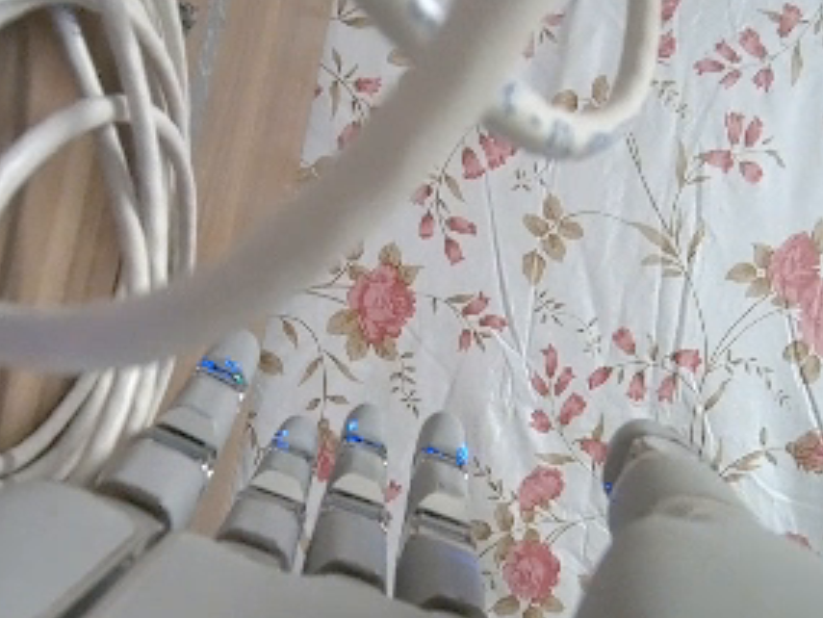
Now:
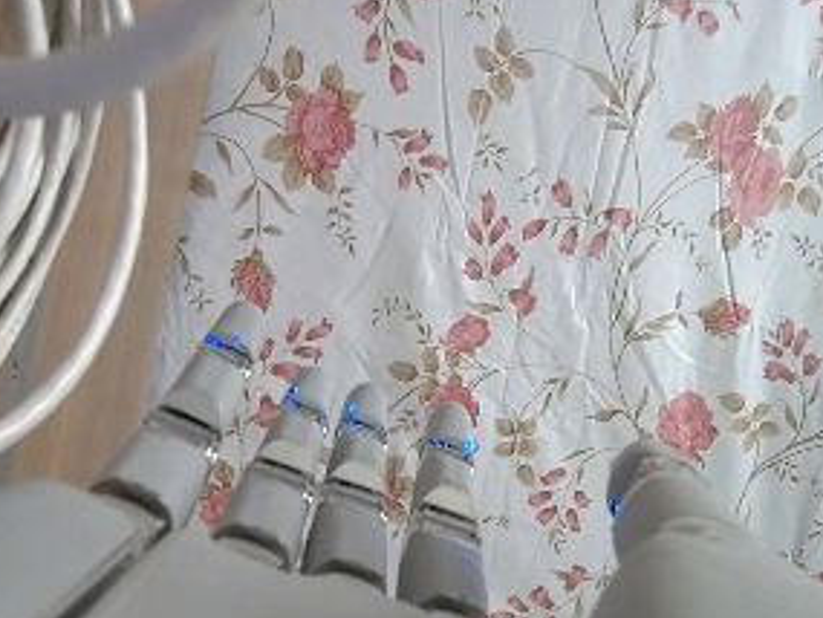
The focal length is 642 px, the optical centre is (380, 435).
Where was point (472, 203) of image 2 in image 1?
[533, 357]
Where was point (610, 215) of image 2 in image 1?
[677, 357]
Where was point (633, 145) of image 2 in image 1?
[692, 289]
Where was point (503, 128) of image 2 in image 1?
[559, 285]
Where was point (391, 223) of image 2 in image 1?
[453, 383]
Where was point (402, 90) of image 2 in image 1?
[457, 260]
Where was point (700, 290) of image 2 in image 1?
[784, 424]
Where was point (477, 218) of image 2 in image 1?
[540, 371]
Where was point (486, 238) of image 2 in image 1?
[551, 389]
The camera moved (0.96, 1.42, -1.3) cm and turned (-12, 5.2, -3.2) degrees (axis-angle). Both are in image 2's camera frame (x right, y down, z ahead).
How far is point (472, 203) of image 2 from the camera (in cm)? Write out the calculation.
In image 1: (533, 357)
Lens distortion: small, but non-square pixels can throw off triangulation
Estimated depth ≈ 55.0 cm
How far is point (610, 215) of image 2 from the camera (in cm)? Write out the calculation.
In image 1: (677, 357)
Lens distortion: small, but non-square pixels can throw off triangulation
Estimated depth ≈ 56.7 cm
